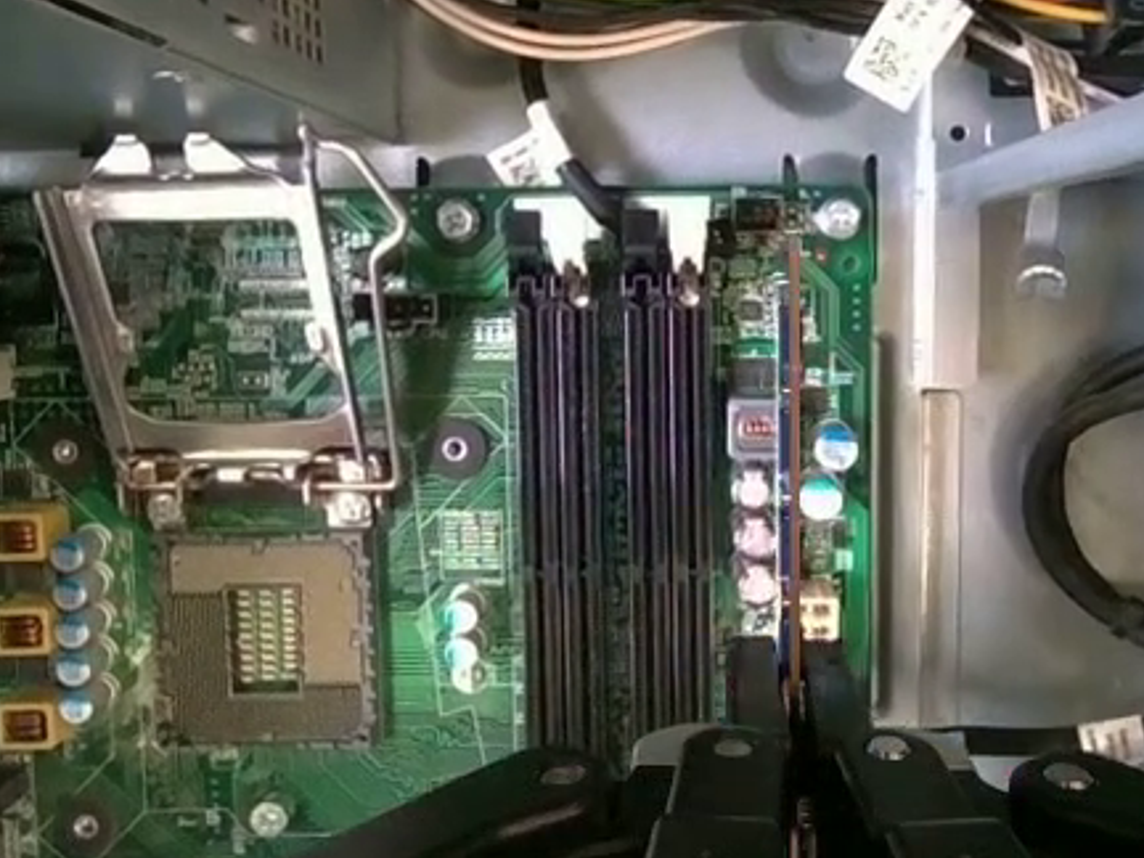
**Suppose a robot must pull the ram, not push it, so it ends up further off-centre in the image. Which side of the ram should the gripper hold, right or left? Return JSON.**
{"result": "right"}

**Which way should the open processor socket slide to get farther from the centre of the photo, right or left? Return JSON.**
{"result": "left"}

**Turning the picture a quarter turn counterclockwise, is the ram then below or above the open processor socket? Return JSON.**
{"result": "above"}

